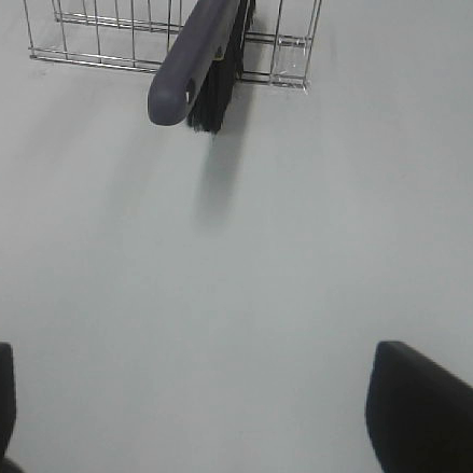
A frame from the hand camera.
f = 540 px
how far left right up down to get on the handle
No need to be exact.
Right by 14 mm, then up by 69 mm.
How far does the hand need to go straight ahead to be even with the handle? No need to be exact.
~308 mm.
